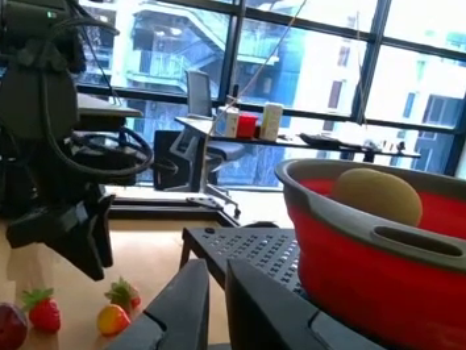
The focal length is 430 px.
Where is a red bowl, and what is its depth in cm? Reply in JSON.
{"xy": [453, 286], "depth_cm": 18.4}
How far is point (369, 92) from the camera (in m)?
3.931
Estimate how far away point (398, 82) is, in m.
3.979
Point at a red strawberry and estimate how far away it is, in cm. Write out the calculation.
Position in the image: (40, 305)
Opposite edges: (38, 290), (45, 332)
Size in pixels = sqrt((45 - 38)^2 + (332 - 290)^2) = 43 px
Real size: about 4.3 cm
Depth = focal length * real size / size in pixels = 430 * 4.3 / 43 = 43.0 cm
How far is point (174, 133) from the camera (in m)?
3.502
